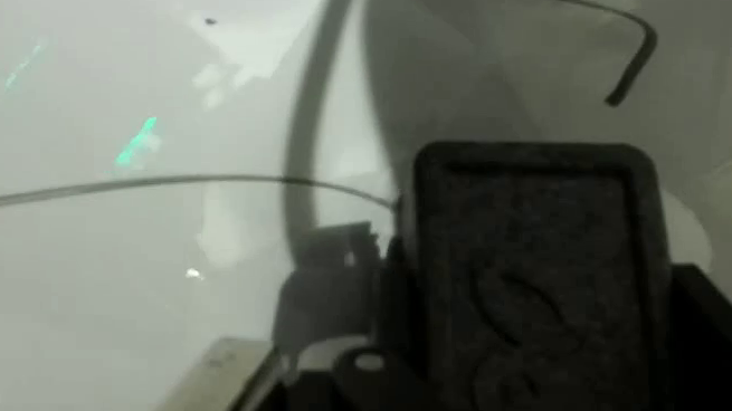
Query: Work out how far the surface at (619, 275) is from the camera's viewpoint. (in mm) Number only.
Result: 154
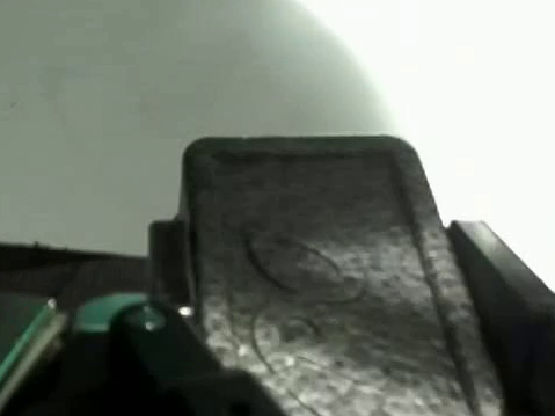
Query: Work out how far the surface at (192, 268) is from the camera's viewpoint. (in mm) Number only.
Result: 142
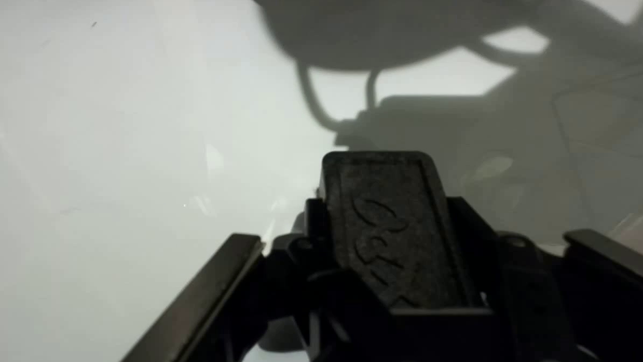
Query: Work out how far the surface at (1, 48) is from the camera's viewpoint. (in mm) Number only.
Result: 308
